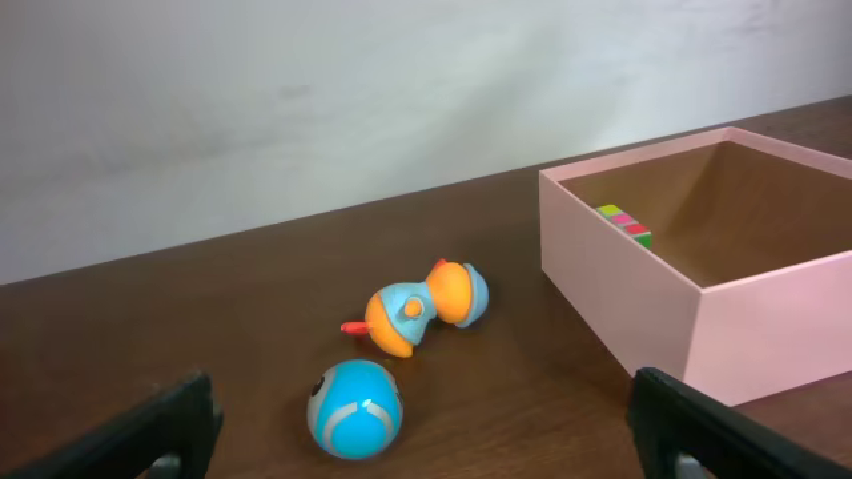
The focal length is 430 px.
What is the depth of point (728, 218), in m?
0.394
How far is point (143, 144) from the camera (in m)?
0.538
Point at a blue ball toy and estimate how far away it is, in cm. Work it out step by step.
Location: (356, 401)
Edges: (309, 425), (399, 395)
Size in pixels = √((399 - 309)² + (425 - 395)²) = 95 px
Physical size ≈ 5.5 cm
Distance = focal length × physical size / size in pixels = 430 × 5.5 / 95 = 24.9 cm
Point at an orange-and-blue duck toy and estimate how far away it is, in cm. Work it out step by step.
Location: (447, 298)
Edges: (370, 336), (481, 278)
Size in pixels = √((481 - 370)² + (336 - 278)²) = 125 px
Physical size ≈ 10.0 cm
Distance = focal length × physical size / size in pixels = 430 × 10.0 / 125 = 34.4 cm
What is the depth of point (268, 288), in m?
0.475
